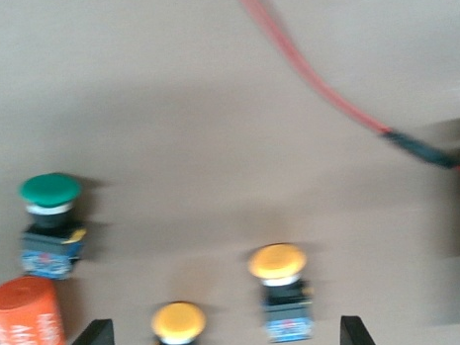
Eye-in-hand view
Tell me the name of whichever is closer to the gripper's fingertips, the green-capped button near (48,191) or the yellow button near (275,261).
The yellow button

is the orange cylinder farther than 100 mm from the gripper fingertips, measured straight-line? Write 1 for yes and 0 for no.
1

